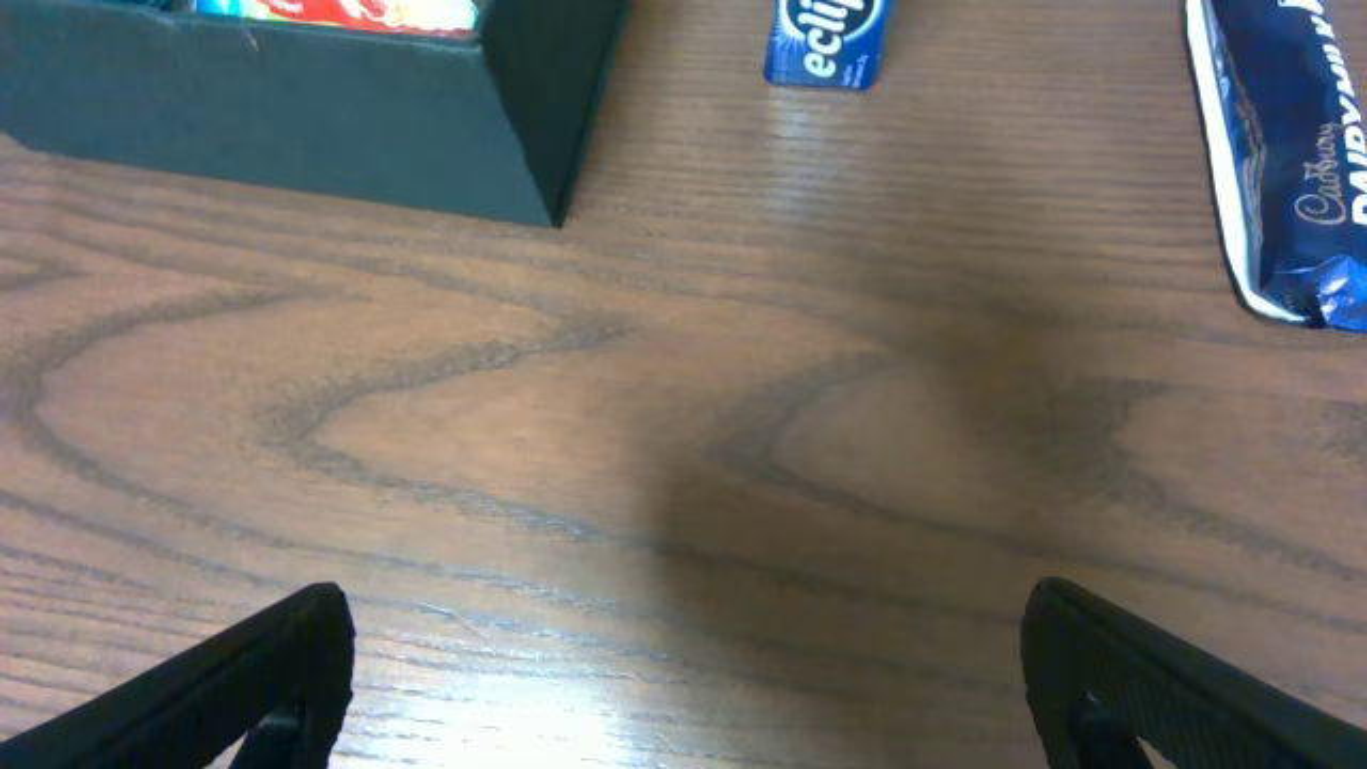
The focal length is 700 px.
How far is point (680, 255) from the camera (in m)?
0.223
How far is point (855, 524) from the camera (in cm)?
19.2
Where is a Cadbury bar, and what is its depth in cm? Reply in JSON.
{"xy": [1282, 174], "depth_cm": 20.2}
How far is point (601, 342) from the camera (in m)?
0.215
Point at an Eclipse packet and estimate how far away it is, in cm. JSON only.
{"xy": [825, 39], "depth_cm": 22.6}
